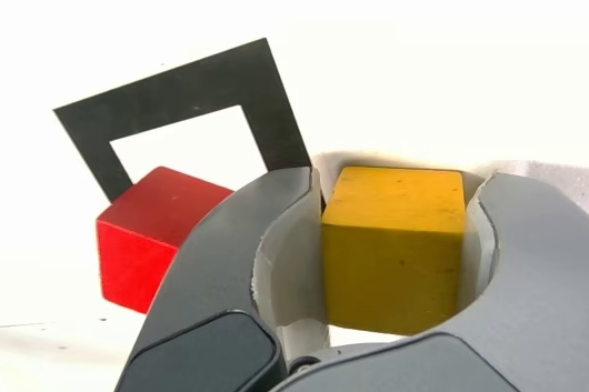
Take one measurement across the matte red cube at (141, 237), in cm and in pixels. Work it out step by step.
True span ≈ 5.3 cm
Edge pixels: (103, 292), (186, 175)
Apparent span = √((186 − 103)² + (292 − 175)²) = 143 px
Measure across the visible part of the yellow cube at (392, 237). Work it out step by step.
True span ≈ 5.3 cm
Edge pixels: (388, 332), (395, 169)
Apparent span = √((395 − 388)² + (332 − 169)²) = 163 px
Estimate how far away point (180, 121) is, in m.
0.161
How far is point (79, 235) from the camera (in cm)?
20.8
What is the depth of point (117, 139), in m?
0.172
